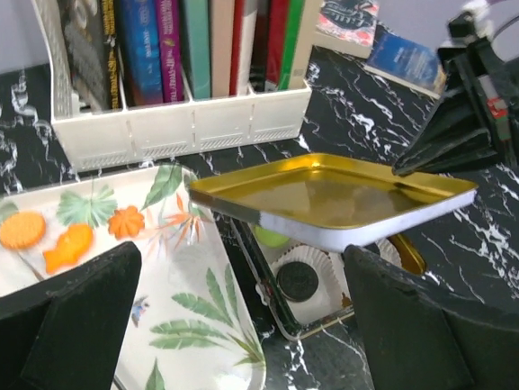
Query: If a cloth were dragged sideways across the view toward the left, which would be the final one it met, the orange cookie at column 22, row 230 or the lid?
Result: the orange cookie
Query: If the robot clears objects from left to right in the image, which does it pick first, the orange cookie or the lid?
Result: the orange cookie
